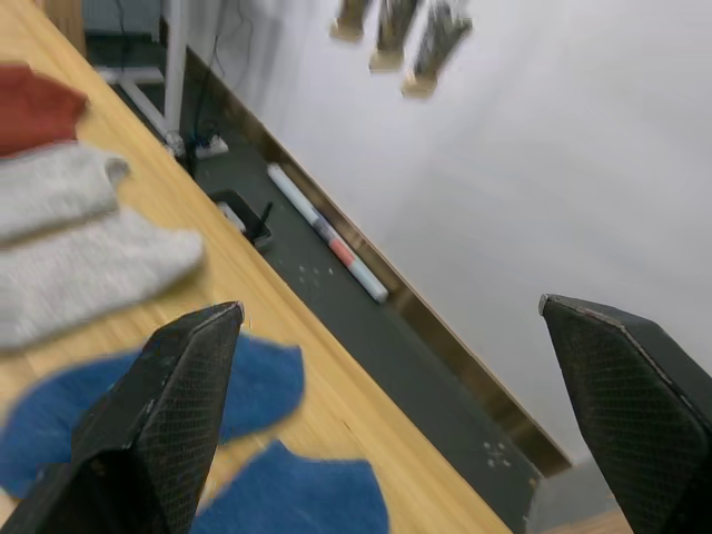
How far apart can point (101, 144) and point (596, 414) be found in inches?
18.97

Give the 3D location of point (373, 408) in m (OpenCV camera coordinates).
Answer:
(0.012, 0.111, 0.336)

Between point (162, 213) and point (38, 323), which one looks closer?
point (38, 323)

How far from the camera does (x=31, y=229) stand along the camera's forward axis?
327mm

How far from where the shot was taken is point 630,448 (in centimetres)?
7.4

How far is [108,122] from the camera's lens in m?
0.45

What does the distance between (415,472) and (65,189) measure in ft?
1.19

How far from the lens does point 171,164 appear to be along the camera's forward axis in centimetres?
44.6

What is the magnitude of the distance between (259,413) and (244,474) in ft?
0.14

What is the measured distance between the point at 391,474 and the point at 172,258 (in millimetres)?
238

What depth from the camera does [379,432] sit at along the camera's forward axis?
0.33 metres

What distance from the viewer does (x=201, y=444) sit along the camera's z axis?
0.08m

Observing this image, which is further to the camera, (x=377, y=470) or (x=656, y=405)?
(x=377, y=470)

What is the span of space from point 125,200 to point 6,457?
0.23 m

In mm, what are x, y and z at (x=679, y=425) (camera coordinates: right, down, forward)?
(47, 23, 63)

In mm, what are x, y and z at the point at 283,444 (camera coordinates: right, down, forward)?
(-50, 120, 289)

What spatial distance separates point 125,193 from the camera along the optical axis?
1.288ft

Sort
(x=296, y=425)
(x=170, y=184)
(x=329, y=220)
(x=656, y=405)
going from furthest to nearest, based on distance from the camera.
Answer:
(x=329, y=220)
(x=170, y=184)
(x=296, y=425)
(x=656, y=405)

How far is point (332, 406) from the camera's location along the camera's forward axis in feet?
1.07

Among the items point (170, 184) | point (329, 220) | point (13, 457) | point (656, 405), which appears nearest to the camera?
point (656, 405)

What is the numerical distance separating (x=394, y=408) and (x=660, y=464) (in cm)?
28.8

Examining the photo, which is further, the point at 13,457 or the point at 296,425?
the point at 296,425

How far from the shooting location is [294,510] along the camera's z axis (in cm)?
25.4
